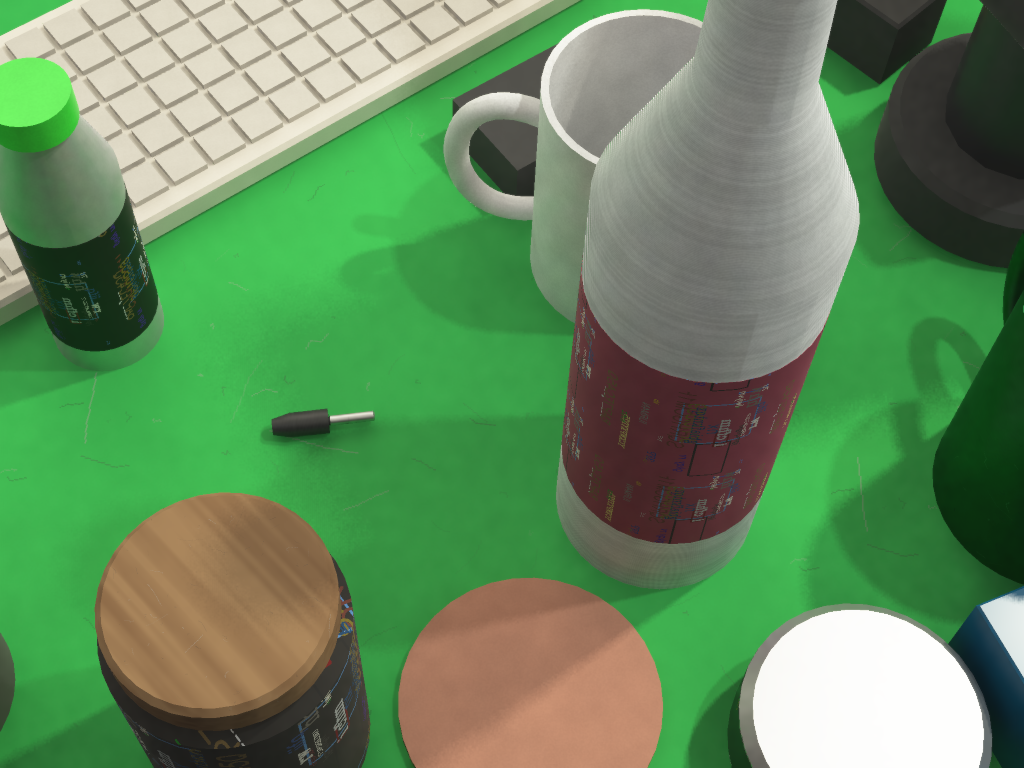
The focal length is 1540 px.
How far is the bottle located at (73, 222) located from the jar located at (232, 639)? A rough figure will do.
181 millimeters.
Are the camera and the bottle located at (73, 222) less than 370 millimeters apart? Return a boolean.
False
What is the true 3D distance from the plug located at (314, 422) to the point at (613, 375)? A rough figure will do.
170 millimeters.
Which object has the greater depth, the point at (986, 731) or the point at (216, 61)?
The point at (216, 61).
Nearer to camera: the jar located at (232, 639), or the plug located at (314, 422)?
The jar.
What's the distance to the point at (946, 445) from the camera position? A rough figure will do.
586 millimeters.
